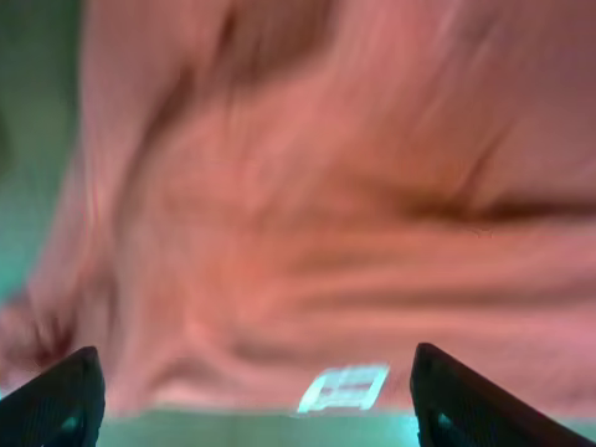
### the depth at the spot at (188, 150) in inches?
7.4 inches

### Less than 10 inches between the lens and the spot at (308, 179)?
Yes

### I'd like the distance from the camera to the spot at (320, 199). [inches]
8.0 inches

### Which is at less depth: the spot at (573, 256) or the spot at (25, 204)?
The spot at (25, 204)

